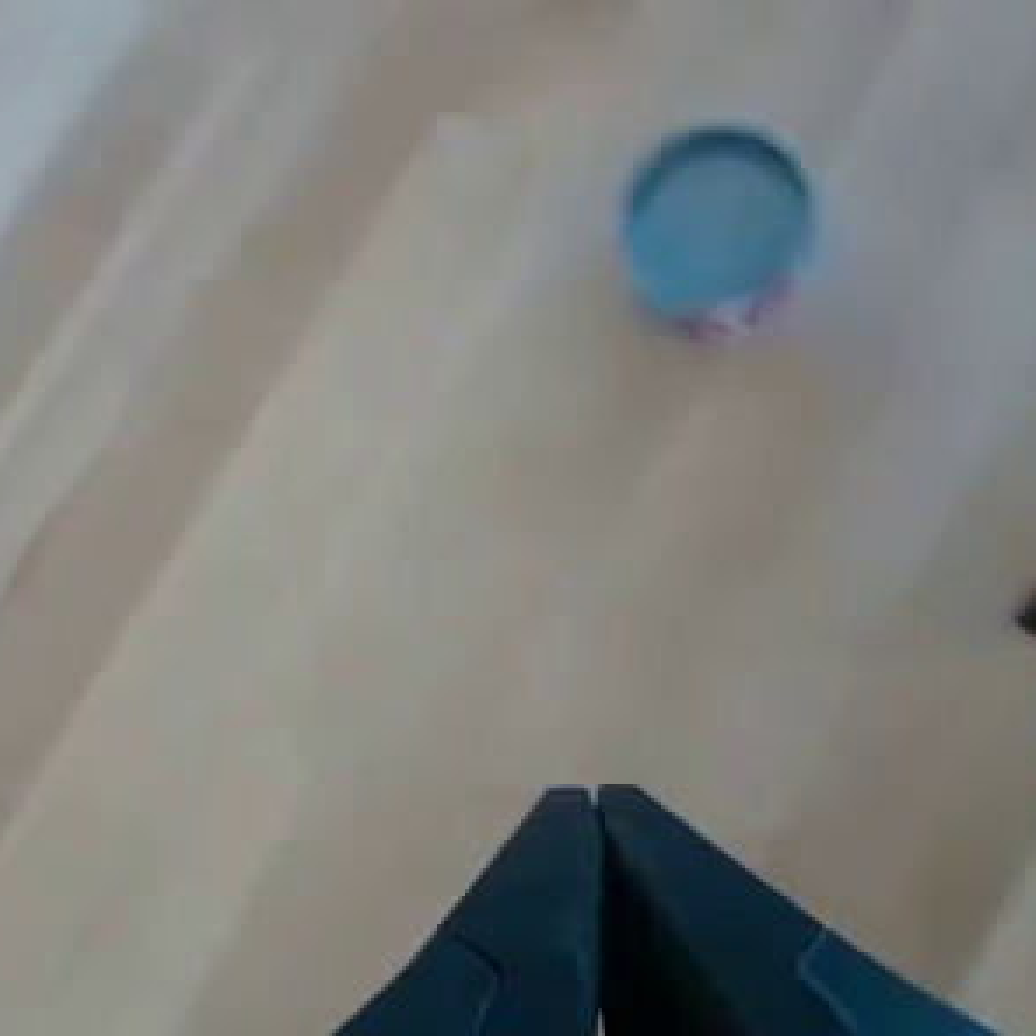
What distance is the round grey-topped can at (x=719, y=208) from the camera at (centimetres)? 38.3
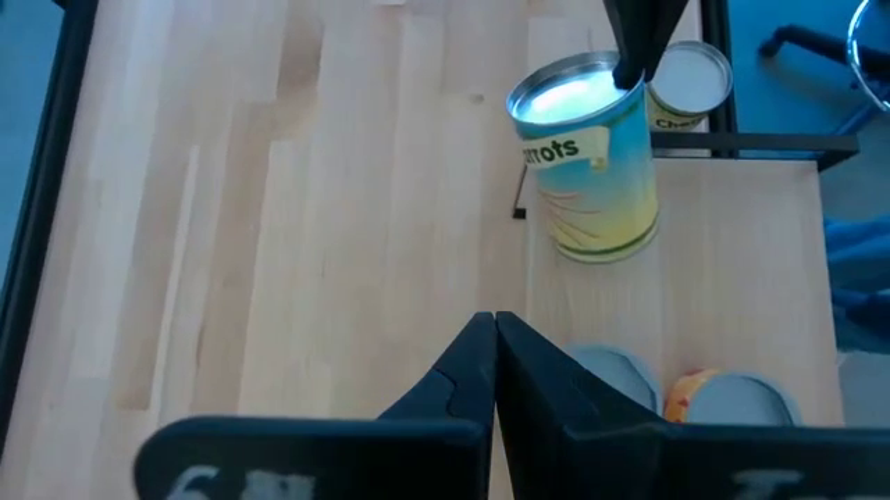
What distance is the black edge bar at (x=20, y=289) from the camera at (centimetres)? 47.1
